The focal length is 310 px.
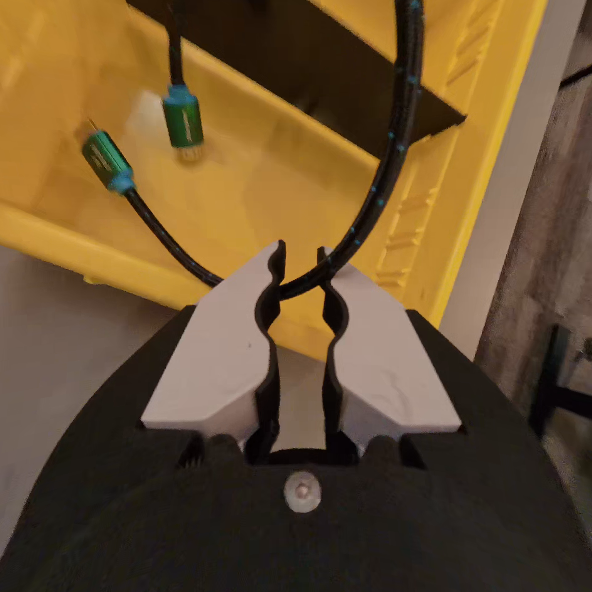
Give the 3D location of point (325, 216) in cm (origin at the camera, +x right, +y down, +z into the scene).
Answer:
(2.3, -6.0, 22.6)

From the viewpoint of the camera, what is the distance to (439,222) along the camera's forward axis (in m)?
0.153

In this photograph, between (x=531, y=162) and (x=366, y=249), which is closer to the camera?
(x=366, y=249)

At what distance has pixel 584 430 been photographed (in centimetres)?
135.5

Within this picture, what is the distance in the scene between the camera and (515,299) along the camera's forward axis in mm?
1207

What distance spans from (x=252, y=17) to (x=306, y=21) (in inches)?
1.18

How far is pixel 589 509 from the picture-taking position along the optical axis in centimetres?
139.7

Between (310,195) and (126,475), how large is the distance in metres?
0.199

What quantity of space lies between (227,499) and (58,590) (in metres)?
0.022

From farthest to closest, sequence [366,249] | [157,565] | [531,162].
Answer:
[531,162] → [366,249] → [157,565]

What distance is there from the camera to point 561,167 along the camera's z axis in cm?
125.3

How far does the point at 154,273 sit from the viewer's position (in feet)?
0.473

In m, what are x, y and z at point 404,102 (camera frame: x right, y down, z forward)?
(0.028, -0.051, 0.077)

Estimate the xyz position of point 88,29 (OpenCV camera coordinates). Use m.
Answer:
(-0.108, -0.140, 0.157)

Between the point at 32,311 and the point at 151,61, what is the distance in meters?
0.166

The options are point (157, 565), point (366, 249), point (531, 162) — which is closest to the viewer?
point (157, 565)

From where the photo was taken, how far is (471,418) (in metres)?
0.066

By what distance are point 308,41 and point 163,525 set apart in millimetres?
194

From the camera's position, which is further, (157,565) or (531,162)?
(531,162)

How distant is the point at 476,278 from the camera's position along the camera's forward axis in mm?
270

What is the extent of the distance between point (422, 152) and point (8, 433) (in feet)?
0.942

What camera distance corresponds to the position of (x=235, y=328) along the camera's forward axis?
87mm
